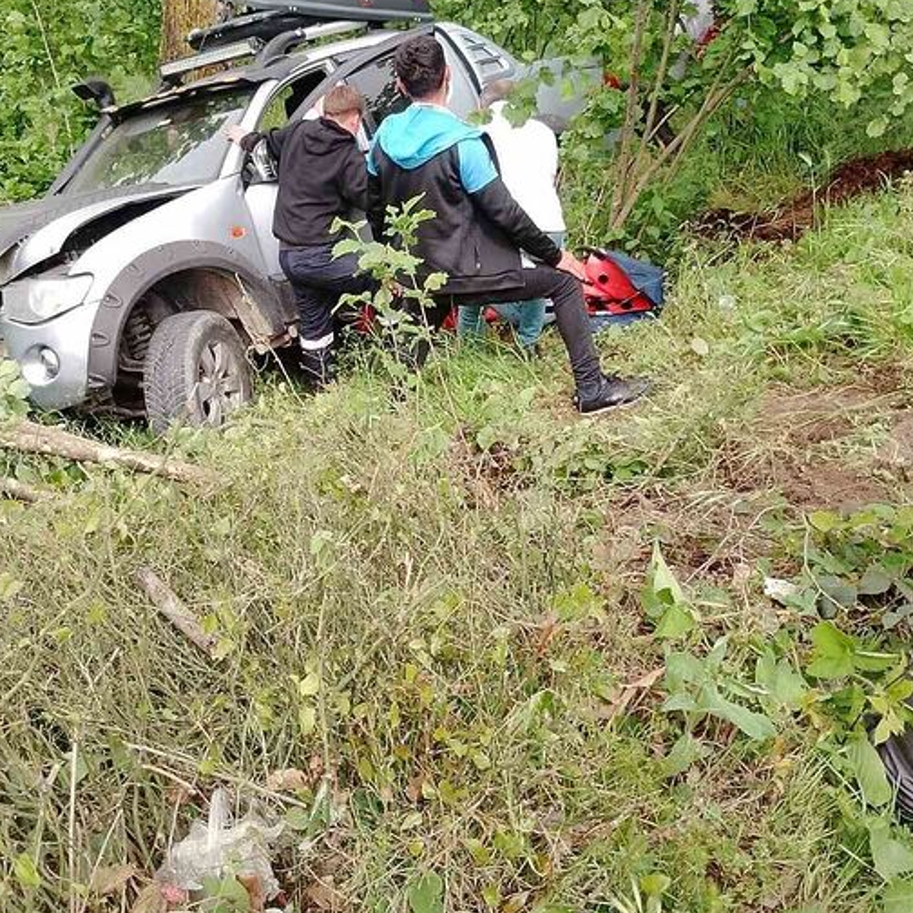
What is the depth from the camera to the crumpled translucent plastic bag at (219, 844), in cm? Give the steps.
Edge pixels: (156, 877), (277, 878)
Actual size parallel to the image plane ≈ 25.2 cm
Apparent size = √((277 - 156)² + (878 - 877)²) = 121 px
Focal length ≈ 1130 px
Depth = focal length · actual size / apparent size = 1130 · 25.2 / 121 = 235.3 cm
